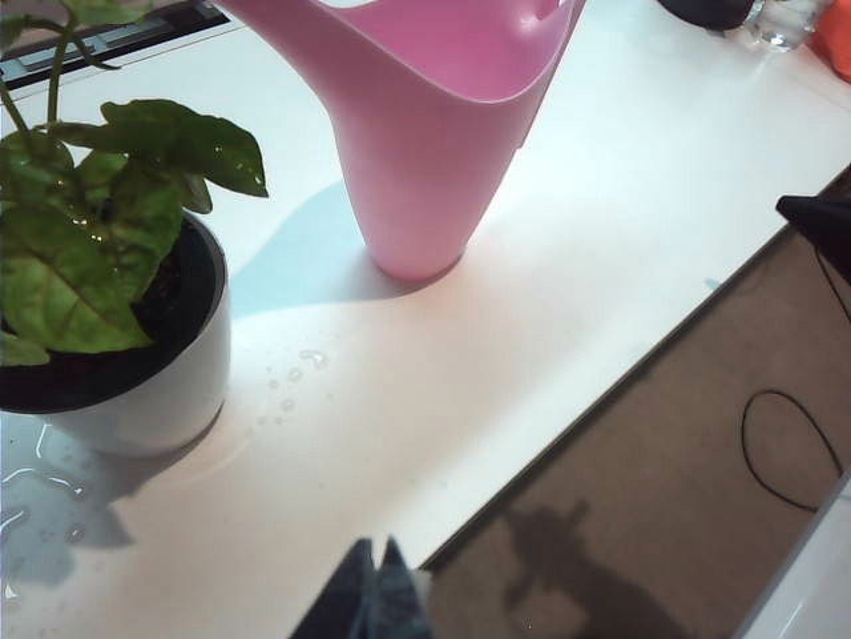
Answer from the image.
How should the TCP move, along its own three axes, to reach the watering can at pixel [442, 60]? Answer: 0.9 centimetres right; 3.4 centimetres up; 38.7 centimetres forward
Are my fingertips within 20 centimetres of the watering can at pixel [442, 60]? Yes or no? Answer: No
